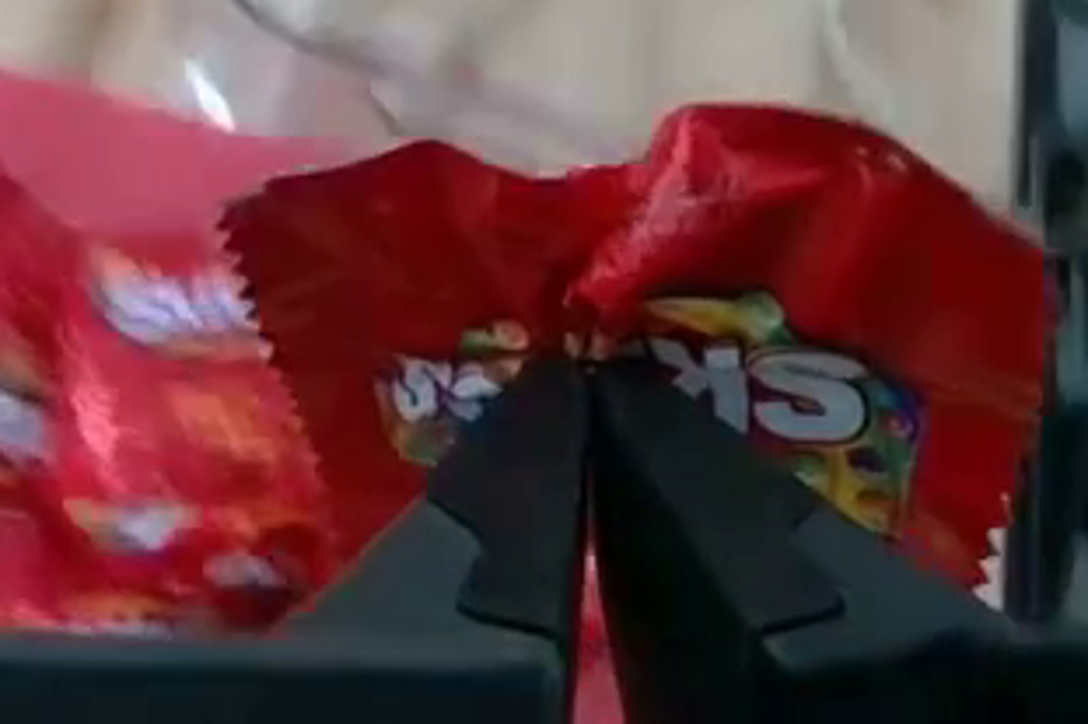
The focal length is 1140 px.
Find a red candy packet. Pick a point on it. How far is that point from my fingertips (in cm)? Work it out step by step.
Where the fingertips would meet: at (595, 414), depth ≈ 11.0 cm
Red candy packet: at (781, 260), depth ≈ 10.5 cm
Ahead = object depth - fingertip depth = 10.5 - 11.0 = -0.5 cm
Right of the fingertips ≈ 1.7 cm
Down from the fingertips ≈ -1.5 cm
Total distance = √(ahead² + right² + down²) = √((-0.5)² + 1.7² + (-1.5)²) = 2.3 cm
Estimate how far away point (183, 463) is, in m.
0.251
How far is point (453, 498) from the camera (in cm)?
7.4
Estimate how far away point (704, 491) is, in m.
0.076
